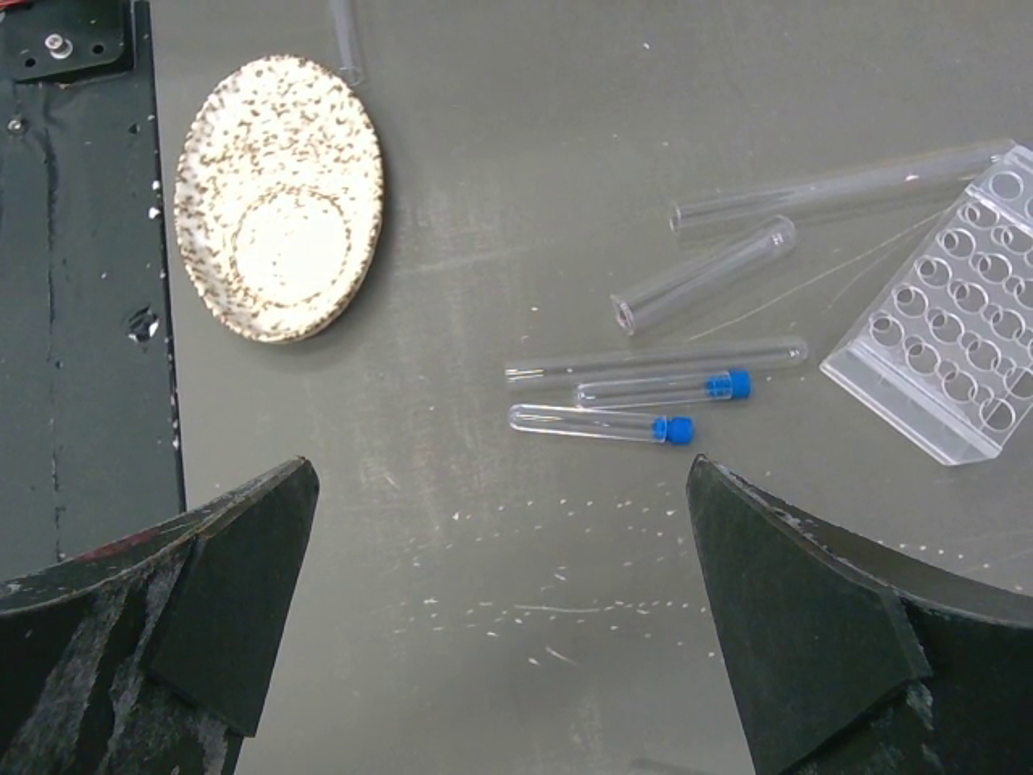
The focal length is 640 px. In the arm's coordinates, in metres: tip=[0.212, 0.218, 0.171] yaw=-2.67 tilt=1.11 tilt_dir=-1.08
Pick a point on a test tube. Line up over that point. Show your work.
Test tube: at (672, 291)
Going straight down, the gripper lands at: (514, 513)
Gap right in the picture ≈ 0.080 m
Gap up in the picture ≈ 0.112 m
Picture right, in the arm's axes = (cos(yaw), sin(yaw)) = (cos(-2.67), sin(-2.67)) = (-0.891, -0.454)
Picture up, in the arm's axes = (-sin(yaw), cos(yaw)) = (0.454, -0.891)
Move = gap right × picture right + gap up × picture up = 0.080 × (-0.891, -0.454) + 0.112 × (0.454, -0.891) = (-0.020, -0.136) m
Target = tip + move = (0.212, 0.218) + (-0.020, -0.136) = (0.192, 0.082) m
Distance to move = √((-0.020)² + (-0.136)²) = 0.137 m
Lined up before moving (within 0.02 m)? 0.137 ≥ 0.02, so no
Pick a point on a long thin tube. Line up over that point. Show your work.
Long thin tube: at (941, 173)
Going straight down, the gripper lands at: (514, 513)
Gap right in the picture ≈ 0.225 m
Gap up in the picture ≈ 0.176 m
Picture right, in the arm's axes = (cos(yaw), sin(yaw)) = (cos(-2.67), sin(-2.67)) = (-0.891, -0.454)
Picture up, in the arm's axes = (-sin(yaw), cos(yaw)) = (0.454, -0.891)
Move = gap right × picture right + gap up × picture up = 0.225 × (-0.891, -0.454) + 0.176 × (0.454, -0.891) = (-0.121, -0.259) m
Target = tip + move = (0.212, 0.218) + (-0.121, -0.259) = (0.091, -0.041) m
Distance to move = √((-0.121)² + (-0.259)²) = 0.286 m
Lined up before moving (within 0.02 m)? 0.286 ≥ 0.02, so no
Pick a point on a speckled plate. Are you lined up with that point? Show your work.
Speckled plate: at (281, 173)
Going straight down, the gripper lands at: (514, 513)
Gap right in the picture ≈ -0.130 m
Gap up in the picture ≈ 0.182 m
Picture right, in the arm's axes = (cos(yaw), sin(yaw)) = (cos(-2.67), sin(-2.67)) = (-0.891, -0.454)
Picture up, in the arm's axes = (-sin(yaw), cos(yaw)) = (0.454, -0.891)
Move = gap right × picture right + gap up × picture up = -0.130 × (-0.891, -0.454) + 0.182 × (0.454, -0.891) = (0.198, -0.103) m
Target = tip + move = (0.212, 0.218) + (0.198, -0.103) = (0.410, 0.115) m
Distance to move = √(0.198² + (-0.103)²) = 0.223 m
Lined up (within 0.02 m)? 0.223 ≥ 0.02, so no
